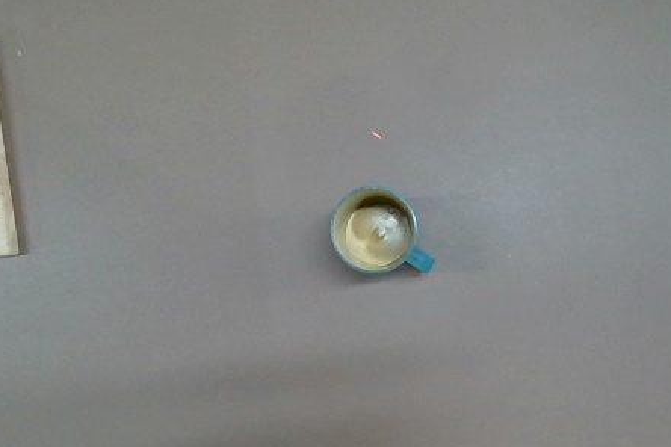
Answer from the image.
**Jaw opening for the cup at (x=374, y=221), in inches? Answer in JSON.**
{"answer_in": 3.6}

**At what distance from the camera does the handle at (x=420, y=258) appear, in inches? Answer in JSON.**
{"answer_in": 25.1}

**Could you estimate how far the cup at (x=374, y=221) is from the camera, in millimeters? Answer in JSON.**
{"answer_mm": 649}

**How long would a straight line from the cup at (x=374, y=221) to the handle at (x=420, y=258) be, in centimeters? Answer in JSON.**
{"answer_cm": 6.8}

